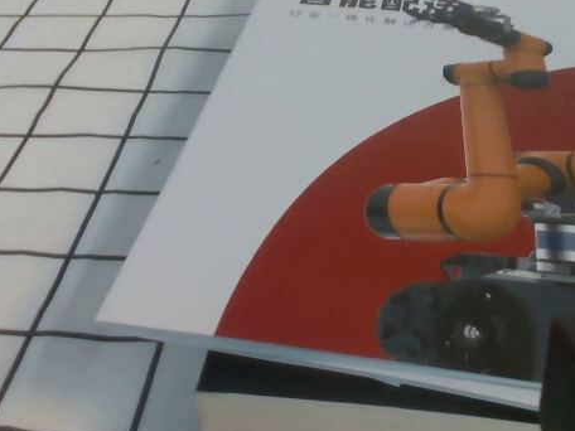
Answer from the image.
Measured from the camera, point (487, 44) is thirty-one centimetres away.
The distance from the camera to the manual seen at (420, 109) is twenty-eight centimetres.
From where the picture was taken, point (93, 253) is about thirty-two centimetres away.
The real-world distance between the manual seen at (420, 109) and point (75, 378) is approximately fifteen centimetres.
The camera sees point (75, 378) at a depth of twenty-seven centimetres.
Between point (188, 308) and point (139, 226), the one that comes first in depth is point (188, 308).
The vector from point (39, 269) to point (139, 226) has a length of four centimetres.
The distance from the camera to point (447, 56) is thirty centimetres.
